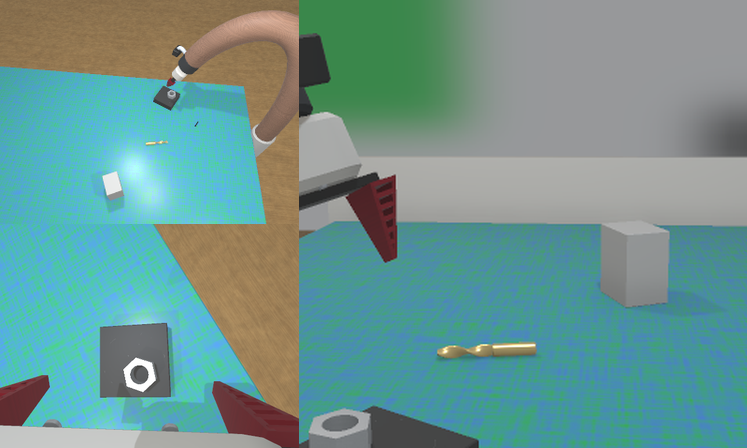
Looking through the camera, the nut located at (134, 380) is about 18.7 centimeters away.
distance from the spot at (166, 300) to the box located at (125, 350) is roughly 9.0 centimeters
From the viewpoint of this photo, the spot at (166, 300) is 23.3 centimeters away.
